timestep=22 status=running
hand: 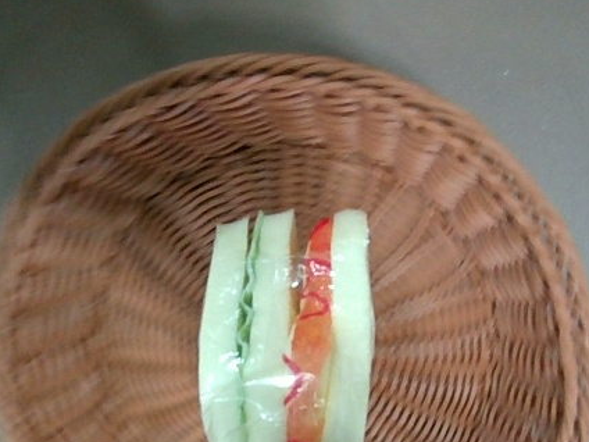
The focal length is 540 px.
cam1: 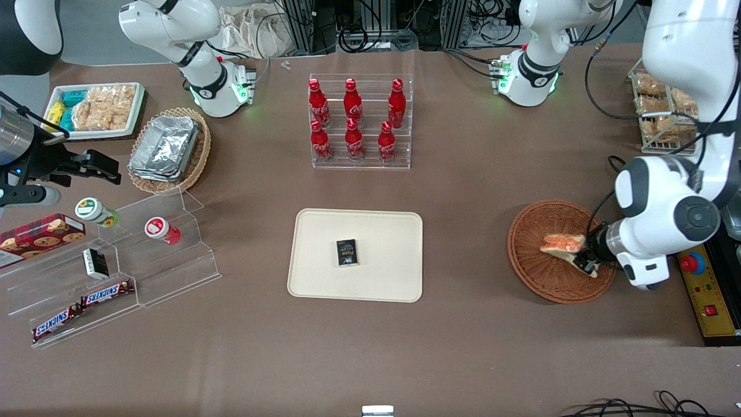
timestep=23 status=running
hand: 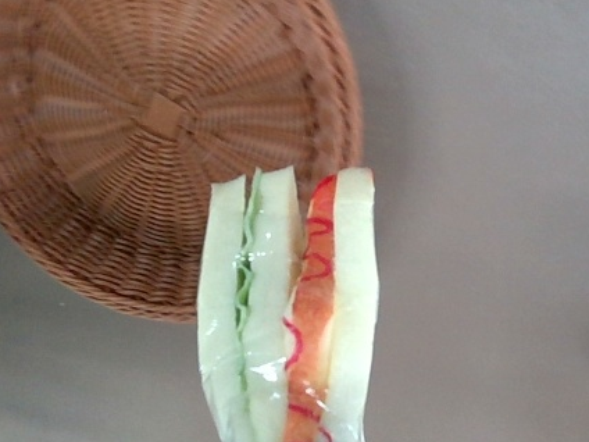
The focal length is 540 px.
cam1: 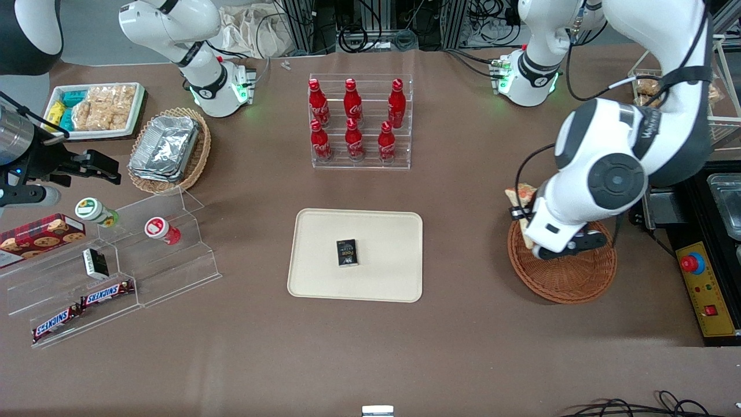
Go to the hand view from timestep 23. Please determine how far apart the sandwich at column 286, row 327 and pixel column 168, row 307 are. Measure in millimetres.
roughly 307 millimetres
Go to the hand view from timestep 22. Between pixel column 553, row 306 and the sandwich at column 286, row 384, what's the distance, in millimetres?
roughly 151 millimetres
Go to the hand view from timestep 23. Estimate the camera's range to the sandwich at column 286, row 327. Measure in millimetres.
roughly 130 millimetres
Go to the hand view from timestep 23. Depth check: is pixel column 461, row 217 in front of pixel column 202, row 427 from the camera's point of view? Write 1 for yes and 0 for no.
1
